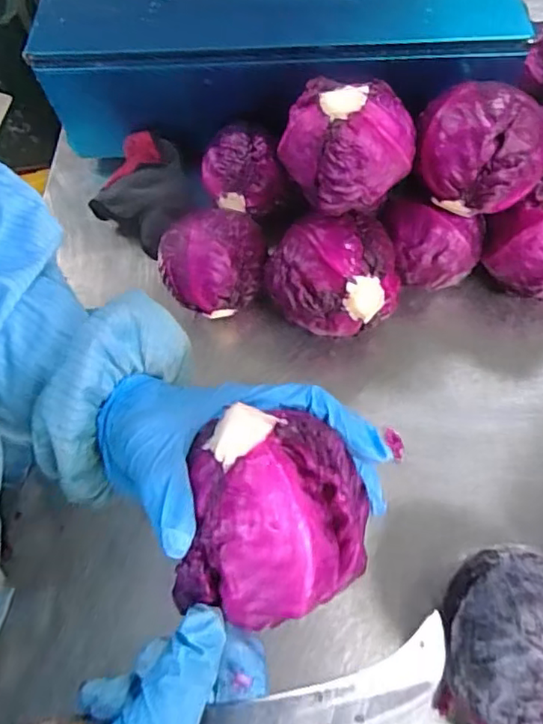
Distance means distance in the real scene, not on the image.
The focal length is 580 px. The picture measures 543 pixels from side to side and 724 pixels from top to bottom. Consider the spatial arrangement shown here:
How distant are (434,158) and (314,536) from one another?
333mm

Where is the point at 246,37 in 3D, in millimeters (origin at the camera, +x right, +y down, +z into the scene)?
(-27, -320, 520)

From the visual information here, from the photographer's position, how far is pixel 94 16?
1.781ft

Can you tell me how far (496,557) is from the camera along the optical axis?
0.46 metres

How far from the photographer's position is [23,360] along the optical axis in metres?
0.38

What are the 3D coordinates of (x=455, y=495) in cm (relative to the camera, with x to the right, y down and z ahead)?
(17.0, 11.4, 56.3)

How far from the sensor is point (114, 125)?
619mm

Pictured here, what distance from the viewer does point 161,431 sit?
12.35 inches

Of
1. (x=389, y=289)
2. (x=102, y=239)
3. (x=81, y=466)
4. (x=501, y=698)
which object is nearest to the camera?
(x=81, y=466)

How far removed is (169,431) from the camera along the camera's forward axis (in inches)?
12.35

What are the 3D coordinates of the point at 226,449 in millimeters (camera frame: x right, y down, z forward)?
(-18, 34, 276)

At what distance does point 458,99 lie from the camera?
0.45 m

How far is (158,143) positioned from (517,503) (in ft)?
1.69

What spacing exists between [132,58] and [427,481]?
1.609 ft

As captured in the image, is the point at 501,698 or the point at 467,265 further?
the point at 467,265

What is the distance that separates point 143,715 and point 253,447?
10.3 cm

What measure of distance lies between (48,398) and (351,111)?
0.29 meters

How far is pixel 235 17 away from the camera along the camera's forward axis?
53.4 centimetres

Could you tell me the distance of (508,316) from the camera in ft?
1.98

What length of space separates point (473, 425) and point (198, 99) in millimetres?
430

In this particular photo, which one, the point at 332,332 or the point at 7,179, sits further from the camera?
the point at 332,332

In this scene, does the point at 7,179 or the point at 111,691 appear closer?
the point at 111,691

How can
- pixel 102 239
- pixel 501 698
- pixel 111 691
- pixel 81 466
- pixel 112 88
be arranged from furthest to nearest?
1. pixel 102 239
2. pixel 112 88
3. pixel 501 698
4. pixel 81 466
5. pixel 111 691
